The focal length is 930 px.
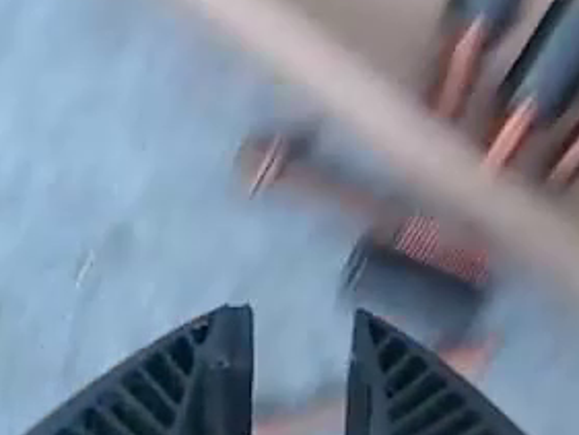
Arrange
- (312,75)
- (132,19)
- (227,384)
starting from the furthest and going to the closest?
(132,19) > (312,75) > (227,384)

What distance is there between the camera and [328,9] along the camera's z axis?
242 millimetres

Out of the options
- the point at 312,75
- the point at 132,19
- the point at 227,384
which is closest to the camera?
the point at 227,384

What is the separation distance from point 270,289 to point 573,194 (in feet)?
0.283

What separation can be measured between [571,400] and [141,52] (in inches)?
5.91

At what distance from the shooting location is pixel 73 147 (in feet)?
0.790

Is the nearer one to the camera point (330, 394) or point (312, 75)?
point (312, 75)

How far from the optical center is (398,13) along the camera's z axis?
0.243m

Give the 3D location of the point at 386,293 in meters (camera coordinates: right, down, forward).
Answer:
(0.025, 0.019, 0.237)

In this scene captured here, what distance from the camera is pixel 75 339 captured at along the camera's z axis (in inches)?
9.62

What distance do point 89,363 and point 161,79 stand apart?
0.076 m

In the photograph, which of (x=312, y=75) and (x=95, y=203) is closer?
(x=312, y=75)

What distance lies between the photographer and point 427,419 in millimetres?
110

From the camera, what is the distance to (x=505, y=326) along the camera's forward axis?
9.97 inches

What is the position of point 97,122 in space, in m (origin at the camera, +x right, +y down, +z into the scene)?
(-0.049, -0.024, 0.241)

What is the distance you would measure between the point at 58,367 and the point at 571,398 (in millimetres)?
139

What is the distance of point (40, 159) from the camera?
24.0 cm

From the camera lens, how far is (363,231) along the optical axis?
0.248m

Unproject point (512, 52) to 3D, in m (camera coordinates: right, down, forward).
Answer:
(0.060, -0.044, 0.247)

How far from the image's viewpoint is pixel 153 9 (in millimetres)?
240

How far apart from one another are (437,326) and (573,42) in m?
0.082

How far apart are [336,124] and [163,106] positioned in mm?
46

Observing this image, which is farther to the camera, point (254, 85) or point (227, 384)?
point (254, 85)
